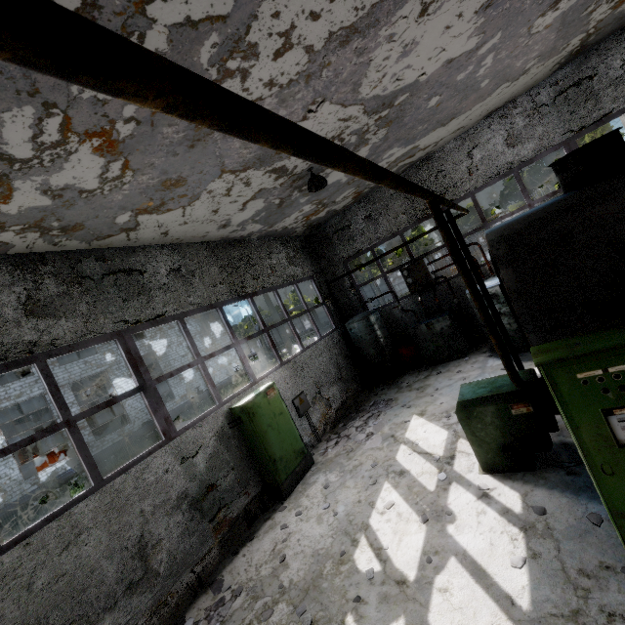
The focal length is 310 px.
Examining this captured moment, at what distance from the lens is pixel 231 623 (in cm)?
476

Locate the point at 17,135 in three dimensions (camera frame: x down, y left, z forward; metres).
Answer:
(-1.95, 3.24, 3.43)

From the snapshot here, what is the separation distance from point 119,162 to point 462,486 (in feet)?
24.3

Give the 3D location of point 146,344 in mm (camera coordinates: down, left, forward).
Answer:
(3117, 16255, 30688)

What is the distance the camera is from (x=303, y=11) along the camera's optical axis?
11.7ft

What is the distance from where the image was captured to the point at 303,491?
24.2 feet

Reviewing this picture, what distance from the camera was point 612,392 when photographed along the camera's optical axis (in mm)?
2617

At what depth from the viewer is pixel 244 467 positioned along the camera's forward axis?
7395mm

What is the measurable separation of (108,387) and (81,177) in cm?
4272

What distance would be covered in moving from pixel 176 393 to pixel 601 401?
33.5 m

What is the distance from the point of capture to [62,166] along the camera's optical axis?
4117 mm

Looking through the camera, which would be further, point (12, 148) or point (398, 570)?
point (398, 570)

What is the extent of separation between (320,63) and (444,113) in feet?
17.0

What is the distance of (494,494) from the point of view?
4832 millimetres

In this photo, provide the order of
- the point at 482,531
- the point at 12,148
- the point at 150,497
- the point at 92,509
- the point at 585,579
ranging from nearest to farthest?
the point at 585,579 < the point at 12,148 < the point at 482,531 < the point at 92,509 < the point at 150,497

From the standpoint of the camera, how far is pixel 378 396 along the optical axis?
36.2ft

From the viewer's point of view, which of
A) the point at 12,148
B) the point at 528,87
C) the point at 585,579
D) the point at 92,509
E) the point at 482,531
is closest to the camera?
the point at 585,579

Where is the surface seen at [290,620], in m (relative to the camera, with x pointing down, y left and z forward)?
(4.30, 0.31, 4.36)

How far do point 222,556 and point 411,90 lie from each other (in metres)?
10.1

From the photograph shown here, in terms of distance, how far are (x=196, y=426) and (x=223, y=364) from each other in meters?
31.1

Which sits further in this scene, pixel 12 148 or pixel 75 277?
pixel 75 277

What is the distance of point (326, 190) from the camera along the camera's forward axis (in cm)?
962

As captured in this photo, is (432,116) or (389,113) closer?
(389,113)
